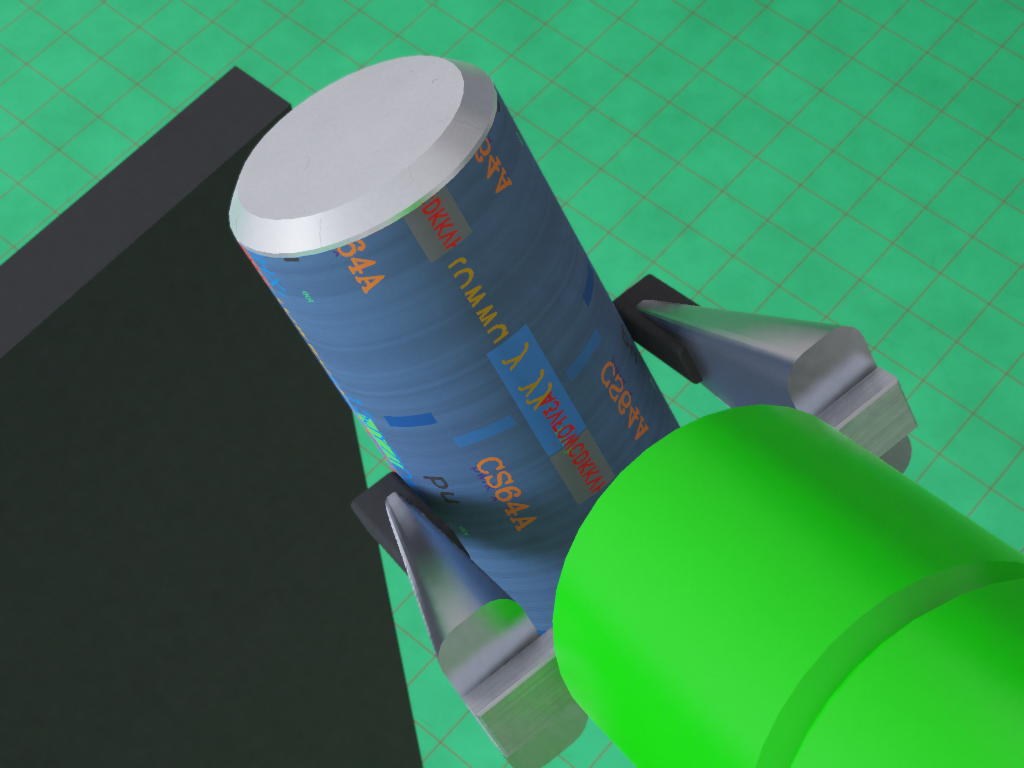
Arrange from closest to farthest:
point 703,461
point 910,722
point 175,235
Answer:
point 910,722, point 703,461, point 175,235

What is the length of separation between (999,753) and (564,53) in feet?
4.73

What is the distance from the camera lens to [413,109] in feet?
1.08

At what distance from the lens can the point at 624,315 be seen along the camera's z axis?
367 millimetres

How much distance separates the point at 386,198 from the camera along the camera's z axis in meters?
0.31

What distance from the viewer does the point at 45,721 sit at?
56.8 centimetres

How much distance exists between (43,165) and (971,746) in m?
1.44

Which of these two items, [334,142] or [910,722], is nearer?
[910,722]

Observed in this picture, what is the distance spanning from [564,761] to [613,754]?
0.03m

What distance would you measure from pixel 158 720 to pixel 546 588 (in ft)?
1.00

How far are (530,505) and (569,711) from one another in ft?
0.15

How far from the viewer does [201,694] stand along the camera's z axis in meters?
0.65

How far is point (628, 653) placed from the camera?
0.907 ft

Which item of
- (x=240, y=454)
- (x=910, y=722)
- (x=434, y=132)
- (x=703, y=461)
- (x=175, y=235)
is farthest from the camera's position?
(x=240, y=454)

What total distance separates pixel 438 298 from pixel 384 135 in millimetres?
30

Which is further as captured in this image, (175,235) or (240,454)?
(240,454)

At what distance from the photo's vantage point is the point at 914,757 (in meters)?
0.23

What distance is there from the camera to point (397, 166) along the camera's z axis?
12.43 inches

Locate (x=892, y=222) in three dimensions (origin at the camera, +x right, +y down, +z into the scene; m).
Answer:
(0.307, -0.130, 1.527)

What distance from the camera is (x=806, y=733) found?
0.811 ft

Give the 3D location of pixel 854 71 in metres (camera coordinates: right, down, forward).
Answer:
(0.291, -0.266, 1.608)

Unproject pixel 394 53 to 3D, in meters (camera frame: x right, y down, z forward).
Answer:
(-0.101, -0.285, 1.631)

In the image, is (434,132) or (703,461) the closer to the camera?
(703,461)
